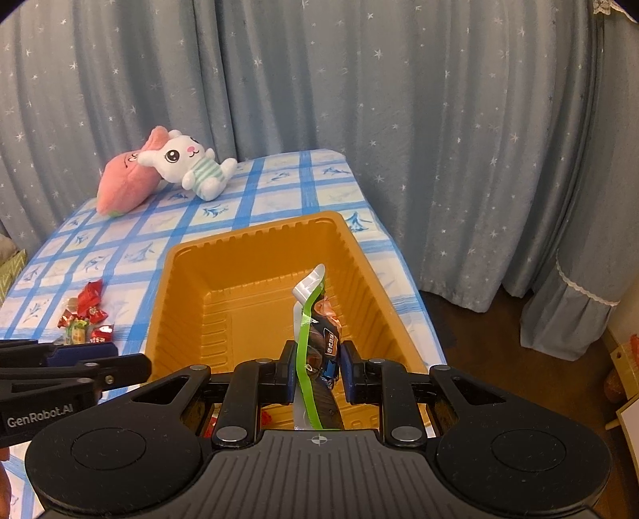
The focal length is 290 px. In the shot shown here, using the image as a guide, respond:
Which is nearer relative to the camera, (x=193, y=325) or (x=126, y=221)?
(x=193, y=325)

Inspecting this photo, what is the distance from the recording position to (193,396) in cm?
7.1

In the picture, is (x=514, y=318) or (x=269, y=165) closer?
(x=269, y=165)

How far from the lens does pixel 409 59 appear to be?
0.584 metres

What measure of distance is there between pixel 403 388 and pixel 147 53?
945 mm

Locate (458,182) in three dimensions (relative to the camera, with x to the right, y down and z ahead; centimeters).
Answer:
(47.5, -32.1, 90.4)

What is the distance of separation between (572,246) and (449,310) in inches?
24.12

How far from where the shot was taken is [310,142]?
769 mm

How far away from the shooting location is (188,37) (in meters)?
0.484

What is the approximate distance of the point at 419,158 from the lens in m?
0.811

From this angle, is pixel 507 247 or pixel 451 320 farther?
pixel 451 320

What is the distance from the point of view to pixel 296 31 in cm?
56.1

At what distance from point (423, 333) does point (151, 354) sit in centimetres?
25.5

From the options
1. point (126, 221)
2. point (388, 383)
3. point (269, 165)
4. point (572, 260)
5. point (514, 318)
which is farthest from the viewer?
point (514, 318)

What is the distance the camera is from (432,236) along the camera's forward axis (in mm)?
1071

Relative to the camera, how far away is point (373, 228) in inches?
16.75

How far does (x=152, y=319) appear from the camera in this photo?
24.6 cm

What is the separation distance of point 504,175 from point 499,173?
0.020 m

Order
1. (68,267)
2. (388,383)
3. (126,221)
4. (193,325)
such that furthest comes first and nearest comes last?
(126,221) > (68,267) > (193,325) > (388,383)

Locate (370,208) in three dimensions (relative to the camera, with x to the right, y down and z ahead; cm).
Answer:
(8.4, -10.9, 47.0)

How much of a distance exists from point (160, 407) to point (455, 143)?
1001 millimetres

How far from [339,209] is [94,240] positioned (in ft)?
1.680

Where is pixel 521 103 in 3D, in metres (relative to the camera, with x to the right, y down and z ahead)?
(0.609, -0.520, 0.633)
